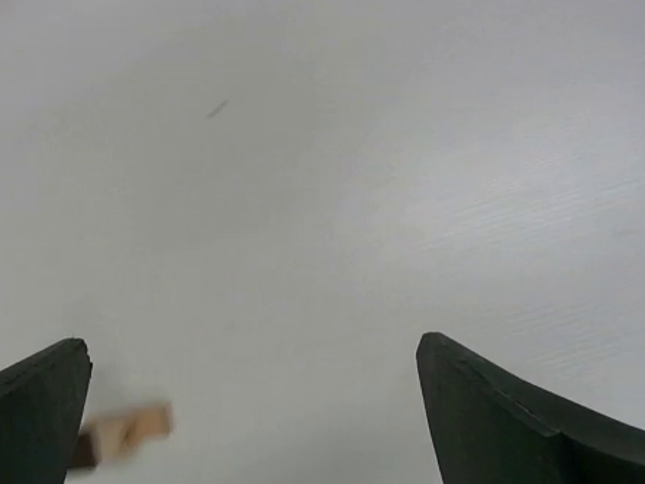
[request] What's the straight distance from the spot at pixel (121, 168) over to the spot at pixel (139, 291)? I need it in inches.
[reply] 4.2
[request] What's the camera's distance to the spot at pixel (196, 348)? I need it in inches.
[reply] 17.7
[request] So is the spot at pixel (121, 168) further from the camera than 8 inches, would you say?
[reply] Yes
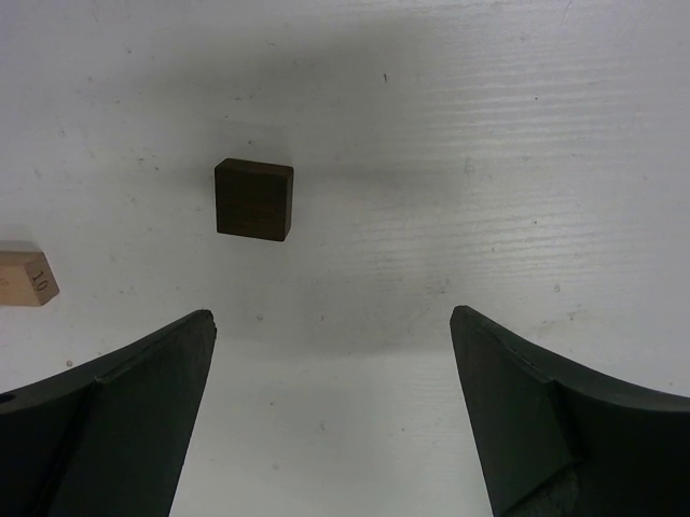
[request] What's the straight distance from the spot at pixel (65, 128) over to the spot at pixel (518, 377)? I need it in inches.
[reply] 7.8
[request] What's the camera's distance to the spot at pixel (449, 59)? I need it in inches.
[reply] 6.1
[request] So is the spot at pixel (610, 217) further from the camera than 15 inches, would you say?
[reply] No
